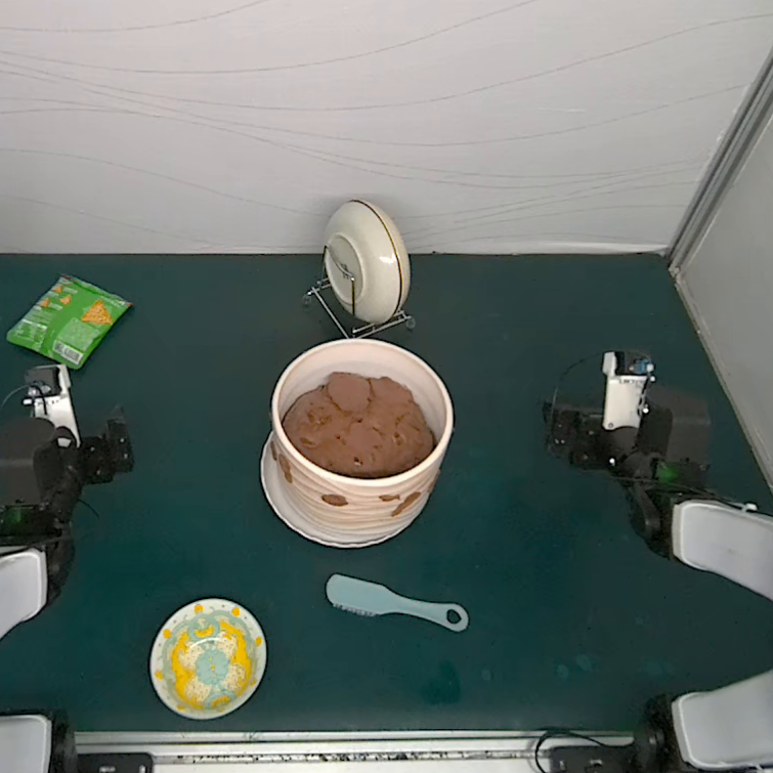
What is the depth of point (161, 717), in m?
0.764
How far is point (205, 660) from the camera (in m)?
0.828
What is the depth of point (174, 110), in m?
1.088
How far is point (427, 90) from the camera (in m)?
1.020
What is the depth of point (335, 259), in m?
1.071
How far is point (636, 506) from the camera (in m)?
0.724
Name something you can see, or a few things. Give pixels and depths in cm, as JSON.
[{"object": "white ceramic pot with mud", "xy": [358, 442], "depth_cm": 89.0}, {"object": "yellow teal patterned bowl", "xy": [207, 653], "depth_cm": 83.1}, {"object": "cream plate on rack", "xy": [367, 267], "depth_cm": 101.2}, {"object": "green snack packet", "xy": [70, 321], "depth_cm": 111.5}]
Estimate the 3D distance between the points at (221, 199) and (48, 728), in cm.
77.9
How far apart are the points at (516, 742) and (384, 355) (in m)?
0.441
